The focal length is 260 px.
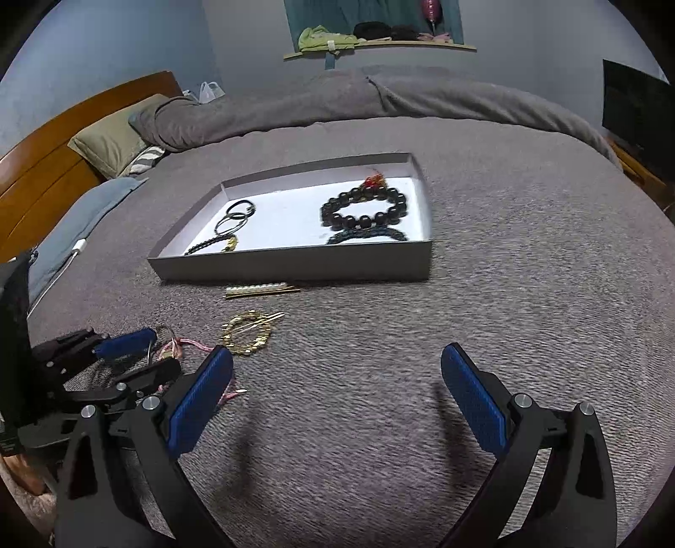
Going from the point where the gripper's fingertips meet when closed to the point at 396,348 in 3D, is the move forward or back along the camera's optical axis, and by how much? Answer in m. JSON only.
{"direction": "forward", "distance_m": 0.023}

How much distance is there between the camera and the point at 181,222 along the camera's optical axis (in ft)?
0.982

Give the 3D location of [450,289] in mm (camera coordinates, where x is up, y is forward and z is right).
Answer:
(-10, 177, 85)

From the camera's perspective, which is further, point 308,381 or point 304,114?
point 304,114

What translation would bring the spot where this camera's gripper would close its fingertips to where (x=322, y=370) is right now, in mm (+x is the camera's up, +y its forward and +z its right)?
(-21, 22, -8)

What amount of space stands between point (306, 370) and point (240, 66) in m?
2.655

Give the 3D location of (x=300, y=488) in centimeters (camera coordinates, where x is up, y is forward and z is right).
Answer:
(-11.0, 10.0, -1.8)

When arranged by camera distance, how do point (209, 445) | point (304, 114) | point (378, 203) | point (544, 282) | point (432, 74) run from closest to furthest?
1. point (209, 445)
2. point (544, 282)
3. point (378, 203)
4. point (304, 114)
5. point (432, 74)

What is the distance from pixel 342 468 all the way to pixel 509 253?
20.8 cm

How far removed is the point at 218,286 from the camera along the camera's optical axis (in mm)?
230

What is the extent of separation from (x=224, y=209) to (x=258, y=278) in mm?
206

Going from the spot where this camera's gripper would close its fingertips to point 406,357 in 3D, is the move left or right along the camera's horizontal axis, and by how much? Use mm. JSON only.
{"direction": "right", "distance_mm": 42}

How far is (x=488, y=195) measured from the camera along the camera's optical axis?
0.854ft

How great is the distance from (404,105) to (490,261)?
1.954 ft

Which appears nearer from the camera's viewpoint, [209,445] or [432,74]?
[209,445]

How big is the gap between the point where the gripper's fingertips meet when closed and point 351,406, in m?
0.036

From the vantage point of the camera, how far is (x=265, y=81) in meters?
1.805

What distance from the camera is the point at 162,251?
26.5cm

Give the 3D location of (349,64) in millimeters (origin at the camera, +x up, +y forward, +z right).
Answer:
(1768, 1635, 125)

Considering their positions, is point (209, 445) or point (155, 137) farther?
point (155, 137)

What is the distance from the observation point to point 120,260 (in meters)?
0.333

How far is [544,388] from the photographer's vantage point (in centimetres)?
10.7

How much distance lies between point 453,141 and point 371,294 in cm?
40.9

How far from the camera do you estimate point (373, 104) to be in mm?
605

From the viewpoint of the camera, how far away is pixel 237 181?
1.197 ft

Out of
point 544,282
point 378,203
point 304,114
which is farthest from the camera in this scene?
point 304,114

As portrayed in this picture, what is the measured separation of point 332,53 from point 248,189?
2084 mm
